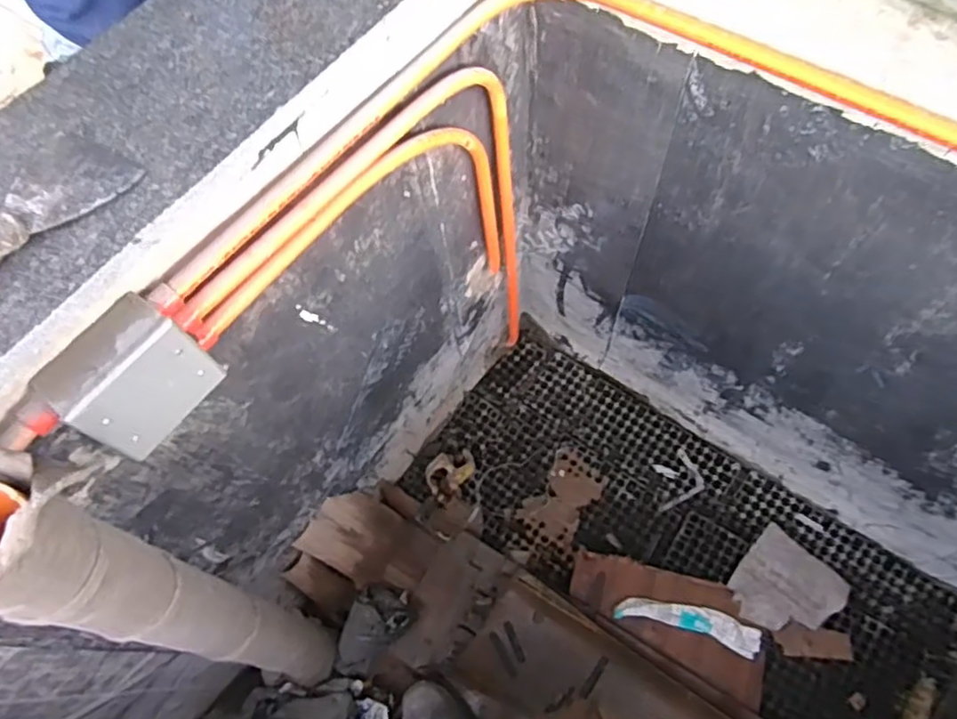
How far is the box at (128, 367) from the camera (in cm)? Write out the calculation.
Edges: (170, 319), (65, 424)
Actual span ≈ 13.7 cm
Span in the image = √((170 − 65)² + (424 − 319)²) = 148 px
Focal length ≈ 650 px
Depth = focal length × actual span / span in the image = 650 × 13.7 / 148 = 60.2 cm
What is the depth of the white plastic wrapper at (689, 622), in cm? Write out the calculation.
Edges: (621, 601), (761, 644)
Actual span ≈ 28.8 cm
Span in the image = √((761 − 621)² + (644 − 601)²) = 146 px
Depth = focal length × actual span / span in the image = 650 × 28.8 / 146 = 128.2 cm
